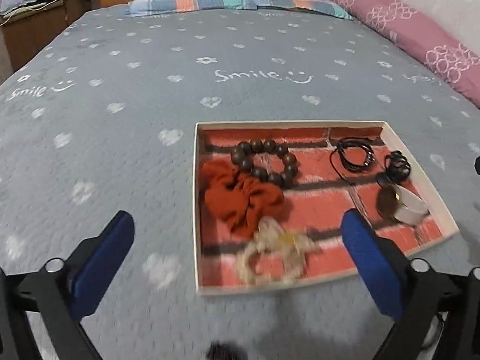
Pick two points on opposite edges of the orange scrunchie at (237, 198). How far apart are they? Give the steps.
Real size ≈ 6.2 cm
Opposite edges: (225, 222), (248, 174)
Size in pixels = √((248 - 225)² + (222 - 174)²) = 53 px
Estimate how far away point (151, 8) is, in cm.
113.1
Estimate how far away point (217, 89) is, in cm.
52.0
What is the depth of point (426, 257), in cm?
23.3
